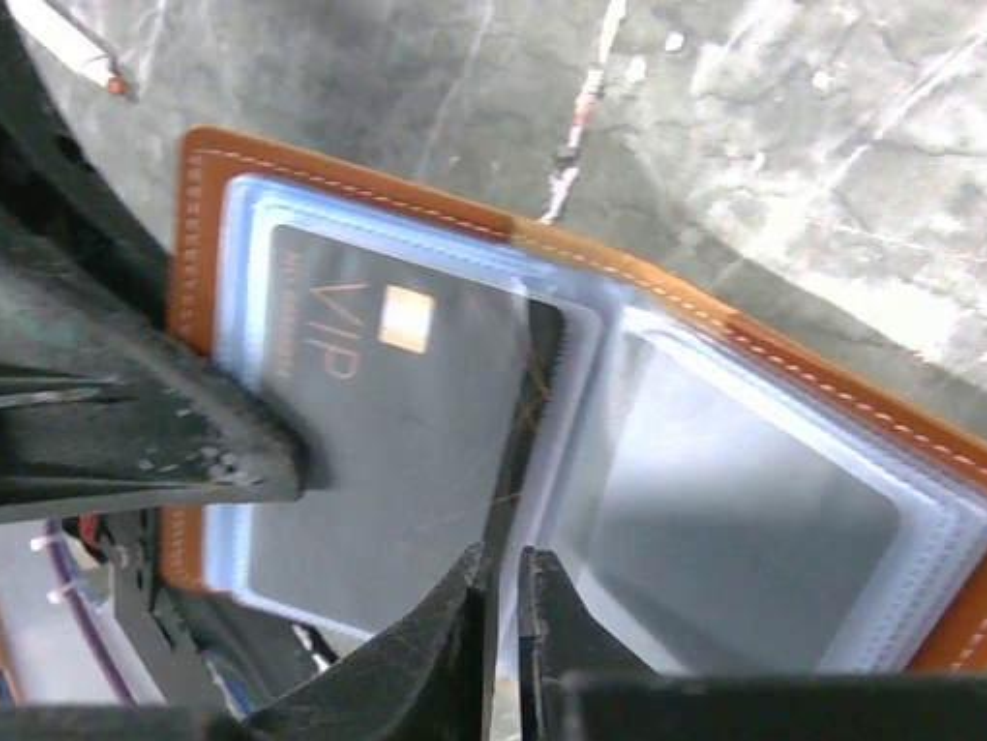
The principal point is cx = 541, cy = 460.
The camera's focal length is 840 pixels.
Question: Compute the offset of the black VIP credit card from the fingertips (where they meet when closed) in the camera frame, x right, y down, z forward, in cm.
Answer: (-1.8, -3.8, 0.1)

